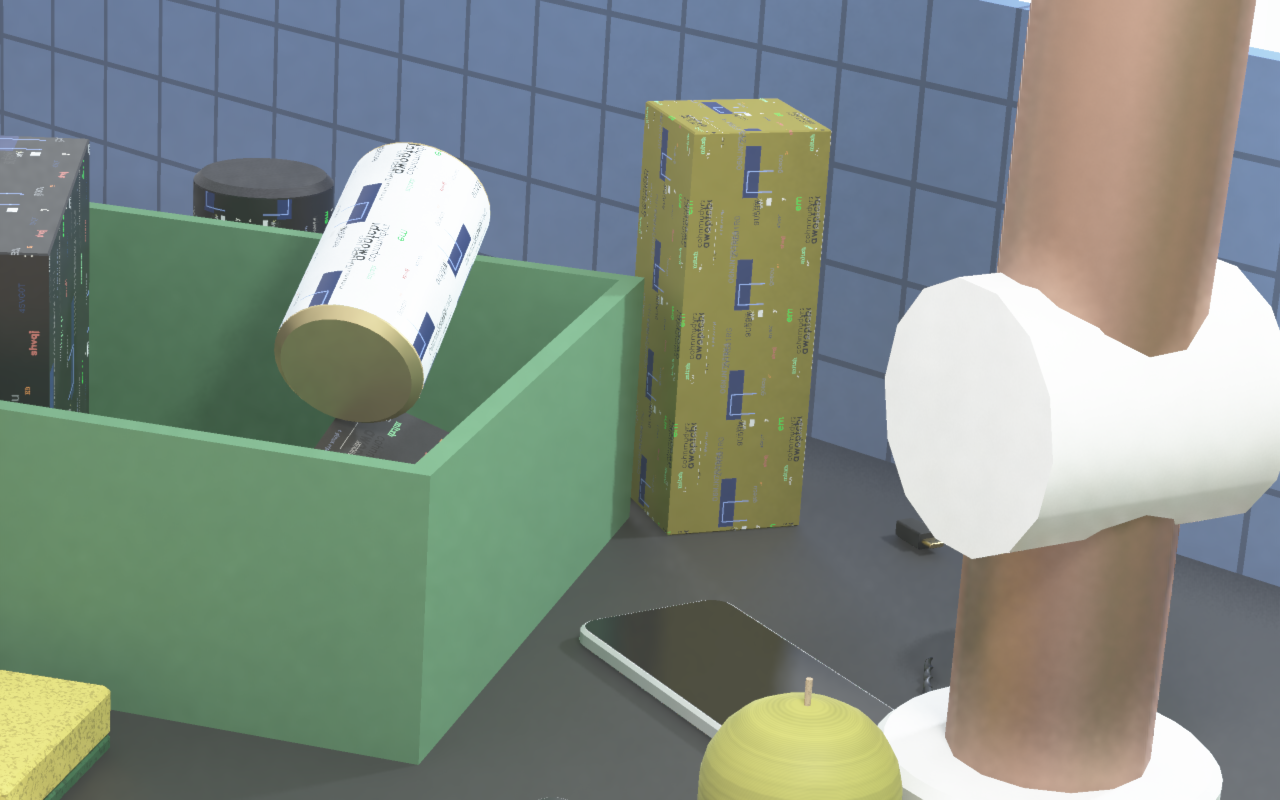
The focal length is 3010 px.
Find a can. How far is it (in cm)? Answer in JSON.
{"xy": [383, 283], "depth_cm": 127.3}
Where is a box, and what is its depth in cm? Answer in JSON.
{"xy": [727, 311], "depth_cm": 140.1}
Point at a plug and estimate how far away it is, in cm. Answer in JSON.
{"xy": [916, 534], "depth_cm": 143.0}
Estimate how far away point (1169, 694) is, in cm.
128.4
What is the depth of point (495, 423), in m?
1.21
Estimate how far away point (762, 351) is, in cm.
141.4
